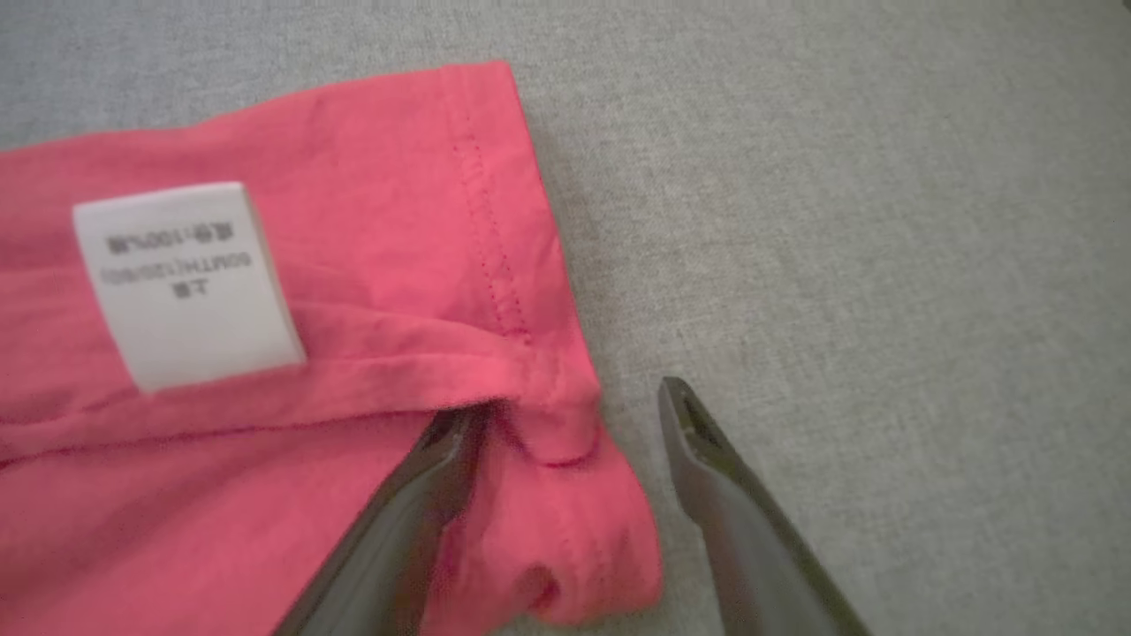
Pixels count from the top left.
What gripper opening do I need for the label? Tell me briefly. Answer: roughly 2.8 centimeters
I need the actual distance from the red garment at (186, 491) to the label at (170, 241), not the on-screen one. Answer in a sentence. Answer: My estimate is 5.2 centimeters.
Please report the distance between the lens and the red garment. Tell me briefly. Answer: 8.7 centimeters from the camera.
